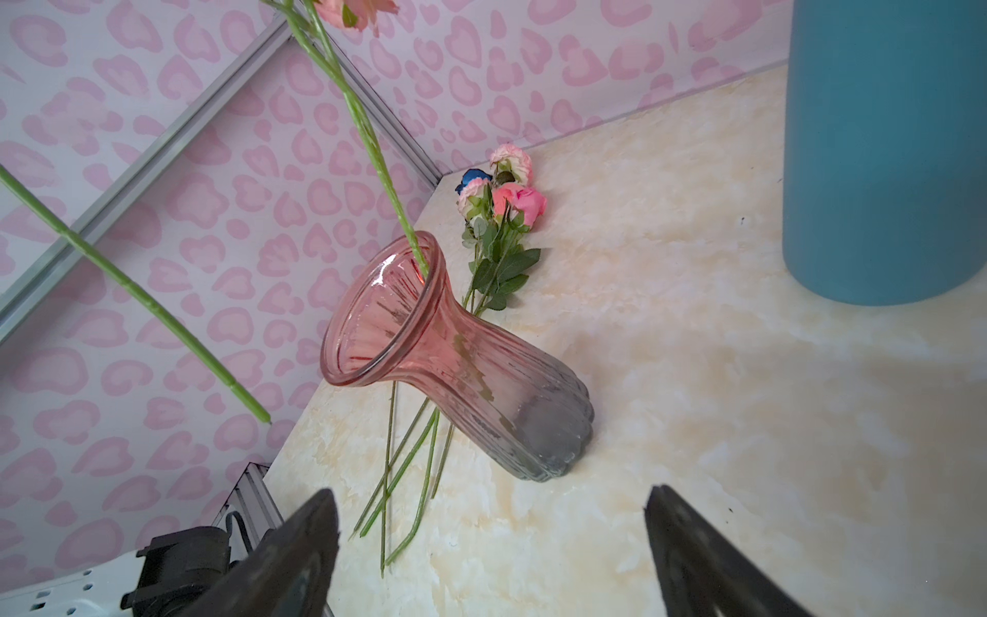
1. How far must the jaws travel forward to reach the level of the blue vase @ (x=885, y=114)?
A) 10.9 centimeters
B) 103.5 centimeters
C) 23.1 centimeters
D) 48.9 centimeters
A
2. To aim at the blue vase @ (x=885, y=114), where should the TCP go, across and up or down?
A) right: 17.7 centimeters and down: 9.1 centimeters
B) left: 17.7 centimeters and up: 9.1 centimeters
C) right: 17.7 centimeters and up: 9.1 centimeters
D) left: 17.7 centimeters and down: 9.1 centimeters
C
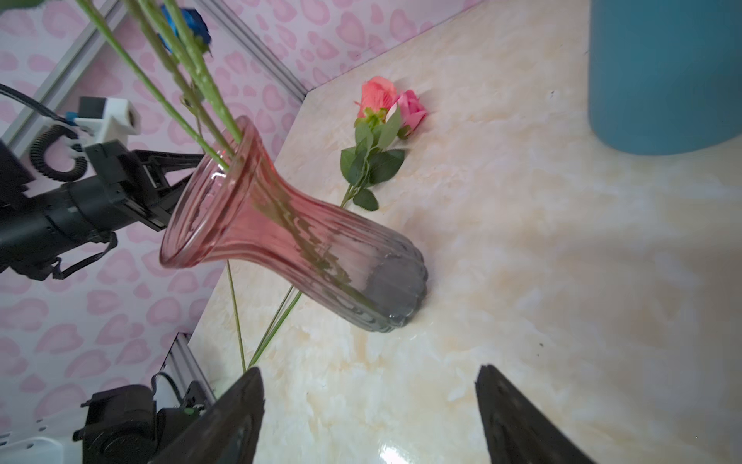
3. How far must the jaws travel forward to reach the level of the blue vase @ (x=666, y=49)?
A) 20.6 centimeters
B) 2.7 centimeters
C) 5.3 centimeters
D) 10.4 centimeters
D
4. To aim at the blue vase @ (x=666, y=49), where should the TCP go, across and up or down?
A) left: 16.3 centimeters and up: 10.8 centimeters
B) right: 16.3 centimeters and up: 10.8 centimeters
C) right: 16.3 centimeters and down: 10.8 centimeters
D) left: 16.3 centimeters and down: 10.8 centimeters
B
